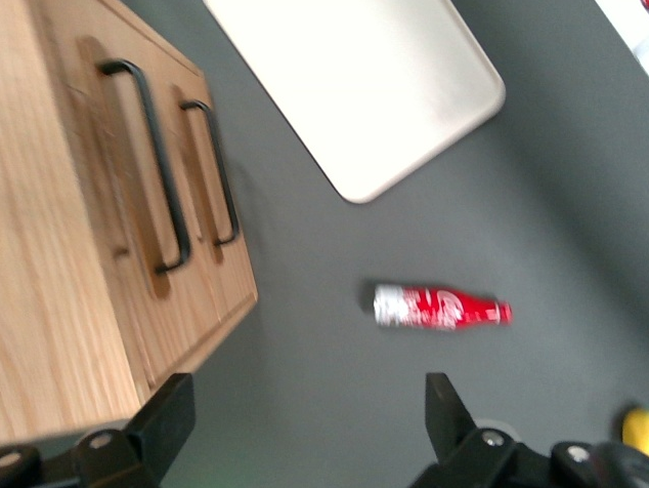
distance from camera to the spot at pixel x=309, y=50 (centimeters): 54.9
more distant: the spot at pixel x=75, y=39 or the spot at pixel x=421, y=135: spot at pixel x=421, y=135
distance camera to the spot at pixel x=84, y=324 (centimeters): 25.2
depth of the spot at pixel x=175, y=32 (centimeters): 55.7
